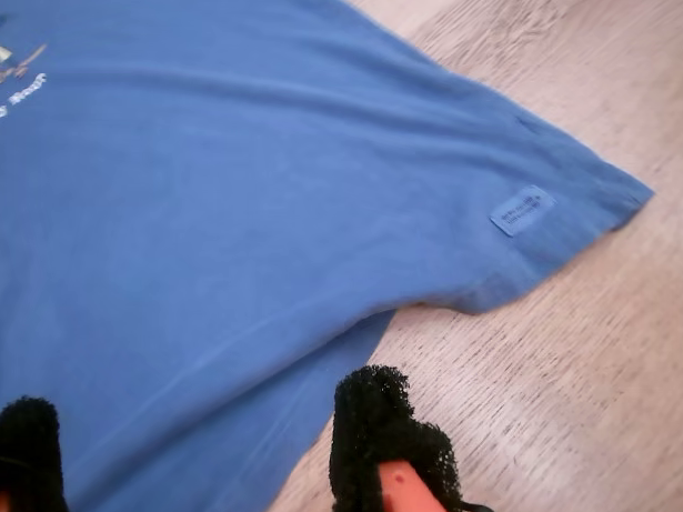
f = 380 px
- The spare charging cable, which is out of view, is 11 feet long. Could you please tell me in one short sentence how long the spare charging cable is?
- The spare charging cable is 11 feet long.
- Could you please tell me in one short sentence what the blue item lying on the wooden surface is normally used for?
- It is normally worn as clothing on the upper body.
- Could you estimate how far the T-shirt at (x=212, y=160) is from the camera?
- 22.5 centimetres
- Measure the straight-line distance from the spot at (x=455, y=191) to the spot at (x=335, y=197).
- 6.7 centimetres
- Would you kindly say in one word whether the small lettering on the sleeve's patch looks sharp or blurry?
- Blurry
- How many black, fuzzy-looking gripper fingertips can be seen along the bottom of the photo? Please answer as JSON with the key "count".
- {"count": 2}
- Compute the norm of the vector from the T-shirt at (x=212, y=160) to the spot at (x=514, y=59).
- 20.0 centimetres
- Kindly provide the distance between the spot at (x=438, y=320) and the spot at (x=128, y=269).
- 17.1 centimetres
